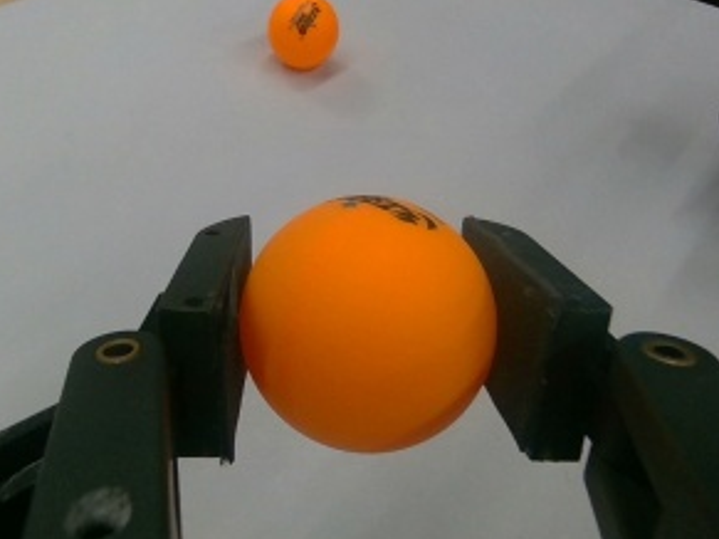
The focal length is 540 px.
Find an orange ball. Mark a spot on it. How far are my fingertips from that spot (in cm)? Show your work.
Where the fingertips would meet: pixel (349, 264), depth: about 11.2 cm
Orange ball: pixel (302, 21), depth: about 28.4 cm
Forward = object depth - fingertip depth = 28.4 - 11.2 = 17.2 cm
Right of the fingertips: about -0.9 cm
Down from the fingertips: about -12.6 cm
Total distance = sqrt(forward^2 + right^2 + down^2) = sqrt(17.2^2 + (-0.9)^2 + (-12.6)^2) = 21.3 cm
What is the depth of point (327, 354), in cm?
7.7
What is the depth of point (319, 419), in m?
0.081
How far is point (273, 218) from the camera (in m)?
0.243
